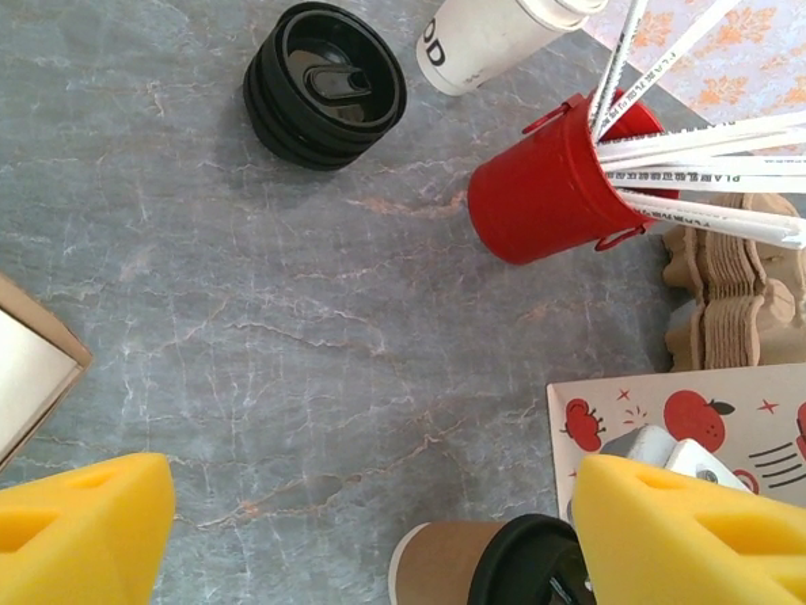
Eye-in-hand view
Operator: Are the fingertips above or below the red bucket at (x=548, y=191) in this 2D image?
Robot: below
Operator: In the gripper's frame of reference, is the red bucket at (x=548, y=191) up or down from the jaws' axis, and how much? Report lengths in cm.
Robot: down 3.1 centimetres
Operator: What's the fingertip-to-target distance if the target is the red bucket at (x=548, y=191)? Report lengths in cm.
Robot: 30.8 centimetres
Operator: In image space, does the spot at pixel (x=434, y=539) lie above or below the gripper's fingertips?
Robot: below
